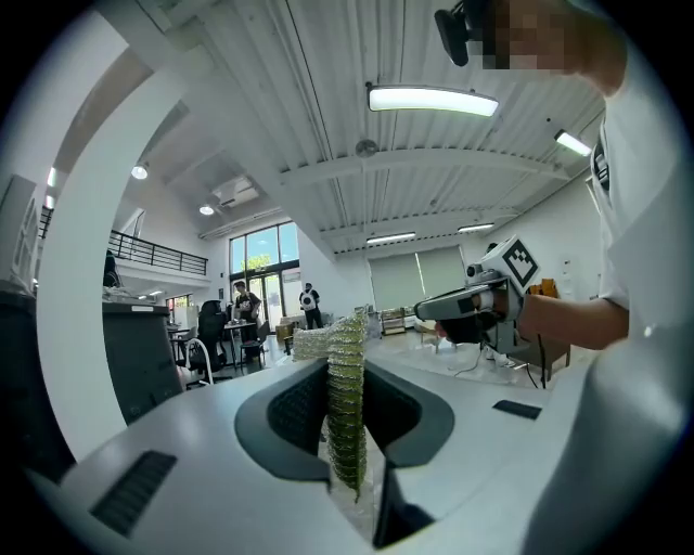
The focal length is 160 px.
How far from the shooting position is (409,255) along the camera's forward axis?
5281mm

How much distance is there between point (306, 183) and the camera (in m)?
1.76

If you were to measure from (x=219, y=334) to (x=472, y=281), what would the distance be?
2.34 meters

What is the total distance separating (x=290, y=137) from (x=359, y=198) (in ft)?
5.01

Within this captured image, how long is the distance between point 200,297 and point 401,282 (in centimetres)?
824.7

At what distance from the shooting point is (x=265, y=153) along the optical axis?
4.367ft

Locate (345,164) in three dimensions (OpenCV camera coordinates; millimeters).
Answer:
(33, -1302, 1650)

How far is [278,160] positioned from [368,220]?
7.373ft

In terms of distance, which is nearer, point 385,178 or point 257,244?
point 385,178

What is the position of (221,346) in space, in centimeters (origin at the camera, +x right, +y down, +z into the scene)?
(-150.0, 85.6, 167.7)

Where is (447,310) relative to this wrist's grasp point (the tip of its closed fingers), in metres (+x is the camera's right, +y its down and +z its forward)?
(0.130, -0.010, 0.081)

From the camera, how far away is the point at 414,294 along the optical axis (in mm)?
5076

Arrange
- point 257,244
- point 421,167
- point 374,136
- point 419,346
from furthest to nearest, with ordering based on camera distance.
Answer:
point 257,244, point 419,346, point 421,167, point 374,136

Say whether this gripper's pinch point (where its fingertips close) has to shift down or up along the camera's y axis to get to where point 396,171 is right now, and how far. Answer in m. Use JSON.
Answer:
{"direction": "up", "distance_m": 1.524}

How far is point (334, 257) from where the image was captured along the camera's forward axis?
5373 mm

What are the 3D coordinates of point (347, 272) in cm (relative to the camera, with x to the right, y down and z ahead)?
(16.6, -16.9, 537.0)

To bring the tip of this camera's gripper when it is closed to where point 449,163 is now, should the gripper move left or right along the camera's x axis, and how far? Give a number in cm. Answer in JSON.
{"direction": "right", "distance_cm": 128.6}

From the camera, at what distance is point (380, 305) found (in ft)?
16.84

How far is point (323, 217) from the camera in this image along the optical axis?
303.1cm

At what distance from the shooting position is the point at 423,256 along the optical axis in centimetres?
521.2

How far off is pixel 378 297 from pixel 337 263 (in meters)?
1.75

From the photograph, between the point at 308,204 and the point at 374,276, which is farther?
the point at 374,276

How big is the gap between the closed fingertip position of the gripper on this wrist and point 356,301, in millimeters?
5156

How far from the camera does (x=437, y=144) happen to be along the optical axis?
1468mm

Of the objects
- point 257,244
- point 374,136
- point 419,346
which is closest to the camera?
point 374,136

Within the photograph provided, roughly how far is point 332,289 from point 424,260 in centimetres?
327.1
